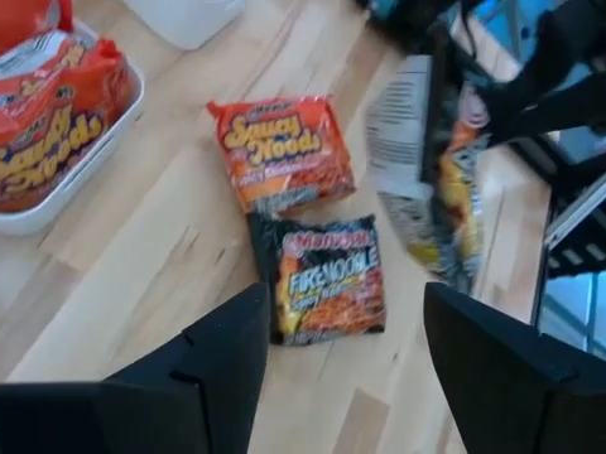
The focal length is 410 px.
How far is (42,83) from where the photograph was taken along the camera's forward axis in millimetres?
218

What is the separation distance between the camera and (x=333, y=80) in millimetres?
491

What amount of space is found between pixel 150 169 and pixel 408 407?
34.7cm

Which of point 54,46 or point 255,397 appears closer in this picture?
point 255,397

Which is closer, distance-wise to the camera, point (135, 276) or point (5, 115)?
point (5, 115)

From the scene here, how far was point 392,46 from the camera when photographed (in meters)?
0.561

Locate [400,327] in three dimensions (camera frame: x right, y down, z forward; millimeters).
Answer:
(108, 110, 447)

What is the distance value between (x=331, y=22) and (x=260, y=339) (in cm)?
51.1

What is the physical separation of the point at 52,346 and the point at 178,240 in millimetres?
120

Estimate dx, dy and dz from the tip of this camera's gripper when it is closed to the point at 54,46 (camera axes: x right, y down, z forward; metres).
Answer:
(-0.152, -0.122, 0.122)

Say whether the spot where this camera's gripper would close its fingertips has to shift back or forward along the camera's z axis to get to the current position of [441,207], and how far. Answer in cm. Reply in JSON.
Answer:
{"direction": "forward", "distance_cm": 9.8}

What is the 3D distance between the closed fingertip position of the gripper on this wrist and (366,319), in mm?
284

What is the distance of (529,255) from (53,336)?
1.975 feet

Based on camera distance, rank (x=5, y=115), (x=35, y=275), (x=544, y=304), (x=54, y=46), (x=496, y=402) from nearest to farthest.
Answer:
(x=496, y=402) < (x=5, y=115) < (x=54, y=46) < (x=35, y=275) < (x=544, y=304)

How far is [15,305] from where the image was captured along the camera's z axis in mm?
287

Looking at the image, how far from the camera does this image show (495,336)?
7.3 cm

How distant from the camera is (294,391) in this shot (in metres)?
0.368

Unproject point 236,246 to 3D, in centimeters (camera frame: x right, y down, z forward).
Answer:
(-6.1, 1.8, 37.8)

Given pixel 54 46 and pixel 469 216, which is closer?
pixel 469 216

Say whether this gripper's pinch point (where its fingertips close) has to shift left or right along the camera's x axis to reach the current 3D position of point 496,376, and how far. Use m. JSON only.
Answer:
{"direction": "right", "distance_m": 0.023}

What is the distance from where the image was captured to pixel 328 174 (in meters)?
0.395

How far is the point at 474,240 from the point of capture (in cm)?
20.5

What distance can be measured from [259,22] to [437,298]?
1.463ft

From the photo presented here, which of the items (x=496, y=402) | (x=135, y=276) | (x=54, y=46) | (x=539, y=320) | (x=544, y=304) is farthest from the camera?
(x=544, y=304)

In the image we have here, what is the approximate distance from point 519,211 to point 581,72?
466mm

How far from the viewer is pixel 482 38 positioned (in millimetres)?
658

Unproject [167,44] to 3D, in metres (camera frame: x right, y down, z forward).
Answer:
(-0.131, -0.176, 0.396)
